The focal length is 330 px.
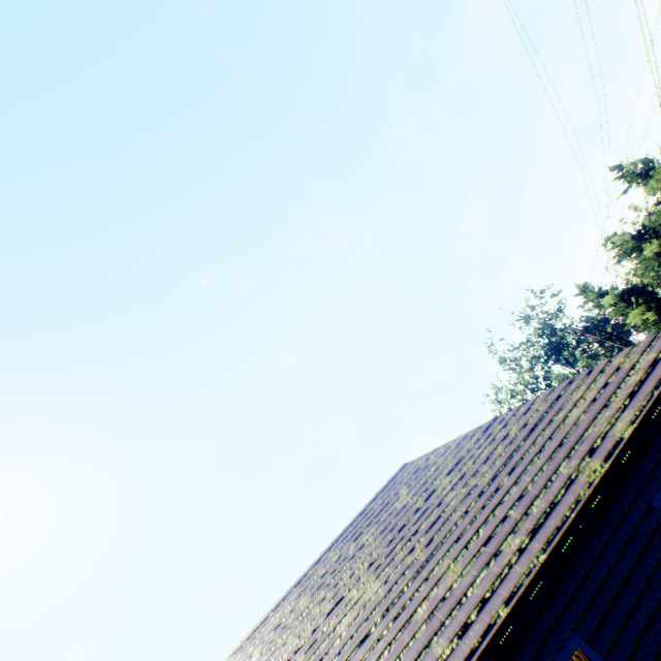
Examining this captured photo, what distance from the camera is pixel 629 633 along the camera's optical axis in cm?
407

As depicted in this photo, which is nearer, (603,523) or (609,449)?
(603,523)

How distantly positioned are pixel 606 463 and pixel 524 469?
1.57 m

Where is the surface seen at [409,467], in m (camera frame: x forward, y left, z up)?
(10.77, -2.58, -4.46)

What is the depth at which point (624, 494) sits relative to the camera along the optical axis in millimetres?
4969

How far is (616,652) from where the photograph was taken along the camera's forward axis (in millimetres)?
4004

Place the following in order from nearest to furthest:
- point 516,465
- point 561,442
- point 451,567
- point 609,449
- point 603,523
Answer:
point 603,523, point 609,449, point 451,567, point 561,442, point 516,465

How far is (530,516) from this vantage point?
5.36 meters

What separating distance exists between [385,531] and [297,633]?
2981mm

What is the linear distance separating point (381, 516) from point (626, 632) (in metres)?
5.92

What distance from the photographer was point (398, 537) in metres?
7.82

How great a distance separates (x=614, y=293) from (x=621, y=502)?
30578 millimetres

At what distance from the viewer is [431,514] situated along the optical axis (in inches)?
298

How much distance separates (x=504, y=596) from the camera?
15.0ft

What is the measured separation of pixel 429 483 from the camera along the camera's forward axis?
885 cm

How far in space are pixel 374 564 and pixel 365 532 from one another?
1.72 metres

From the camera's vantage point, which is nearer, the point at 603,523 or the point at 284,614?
the point at 603,523

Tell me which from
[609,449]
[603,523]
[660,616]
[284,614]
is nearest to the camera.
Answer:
[660,616]

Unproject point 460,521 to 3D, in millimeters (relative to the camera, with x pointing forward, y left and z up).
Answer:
(6609, -2592, -3811)

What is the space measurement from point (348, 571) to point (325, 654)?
1.98 m

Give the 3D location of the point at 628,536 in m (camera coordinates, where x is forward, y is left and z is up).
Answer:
(4.64, -4.19, -2.90)

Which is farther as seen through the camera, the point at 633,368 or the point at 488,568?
the point at 633,368

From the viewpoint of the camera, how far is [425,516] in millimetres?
7684
